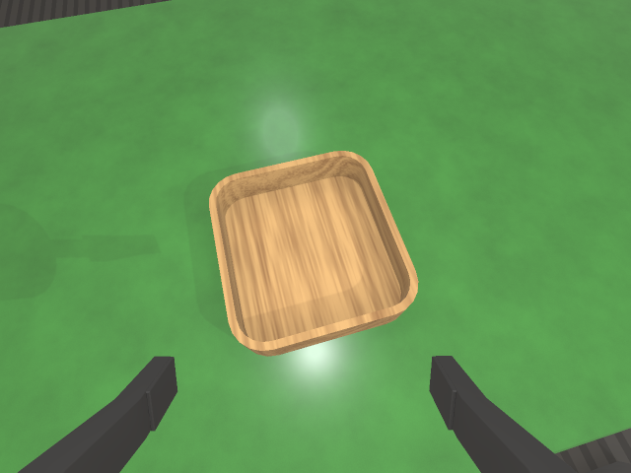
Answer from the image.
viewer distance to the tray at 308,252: 39 cm
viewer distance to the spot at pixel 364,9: 59 cm
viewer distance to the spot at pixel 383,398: 33 cm
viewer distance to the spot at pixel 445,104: 50 cm
